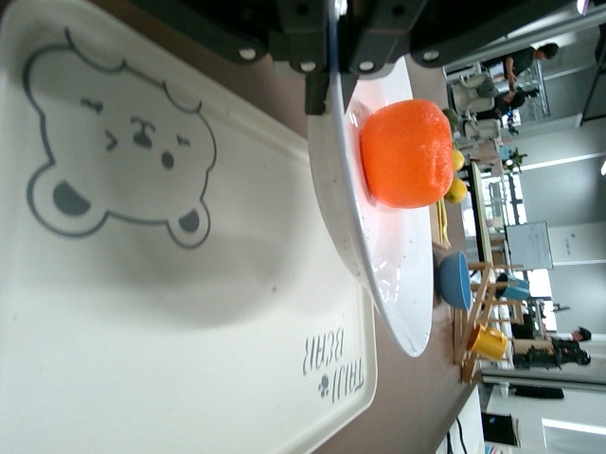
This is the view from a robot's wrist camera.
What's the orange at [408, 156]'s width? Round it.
5 cm.
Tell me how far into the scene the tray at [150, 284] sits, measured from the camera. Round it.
20 cm.
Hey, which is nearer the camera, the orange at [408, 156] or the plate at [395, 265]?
The orange.
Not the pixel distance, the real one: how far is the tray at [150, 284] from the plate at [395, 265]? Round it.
16 cm.
